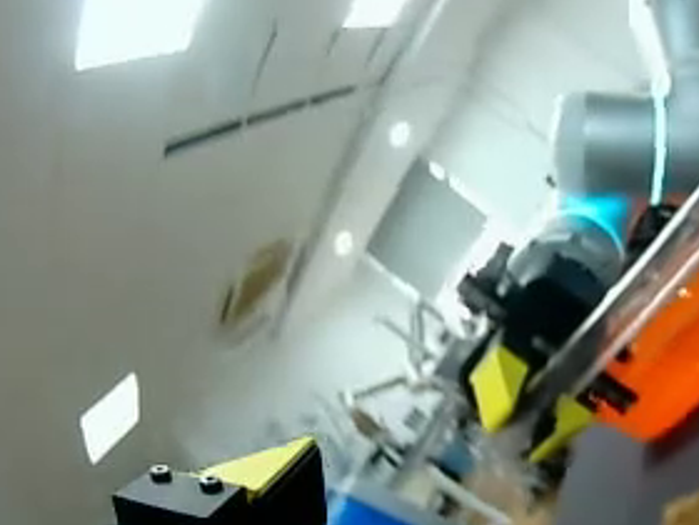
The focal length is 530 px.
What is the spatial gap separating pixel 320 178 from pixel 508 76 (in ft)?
7.271

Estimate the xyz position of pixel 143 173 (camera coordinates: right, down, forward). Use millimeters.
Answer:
(-1063, -422, 2517)

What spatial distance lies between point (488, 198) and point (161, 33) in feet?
14.457

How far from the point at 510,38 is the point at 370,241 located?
9.630 feet

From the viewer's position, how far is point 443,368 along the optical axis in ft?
8.039

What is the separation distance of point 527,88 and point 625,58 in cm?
103.7

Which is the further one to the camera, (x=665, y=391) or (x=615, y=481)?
(x=615, y=481)

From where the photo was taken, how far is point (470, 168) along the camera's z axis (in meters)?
5.615

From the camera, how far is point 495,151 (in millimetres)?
5392

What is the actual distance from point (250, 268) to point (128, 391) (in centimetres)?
143.0

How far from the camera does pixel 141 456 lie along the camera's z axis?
4529 millimetres

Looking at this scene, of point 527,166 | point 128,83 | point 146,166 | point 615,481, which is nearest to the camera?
point 615,481

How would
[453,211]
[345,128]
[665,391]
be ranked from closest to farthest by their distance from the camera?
[665,391] < [345,128] < [453,211]

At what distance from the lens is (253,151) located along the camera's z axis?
3266mm

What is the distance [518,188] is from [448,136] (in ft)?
3.131

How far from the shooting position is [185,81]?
232.8 cm

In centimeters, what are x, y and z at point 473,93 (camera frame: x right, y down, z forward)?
(122.7, -176.3, 523.3)

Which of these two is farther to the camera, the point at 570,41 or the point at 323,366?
the point at 323,366

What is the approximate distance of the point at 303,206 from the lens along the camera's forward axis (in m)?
4.515

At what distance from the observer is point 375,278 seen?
662.8cm

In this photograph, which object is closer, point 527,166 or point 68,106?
point 68,106

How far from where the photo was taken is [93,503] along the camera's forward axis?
13.388 ft

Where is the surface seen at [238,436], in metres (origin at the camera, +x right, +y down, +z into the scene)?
(-1.146, 1.630, 4.888)
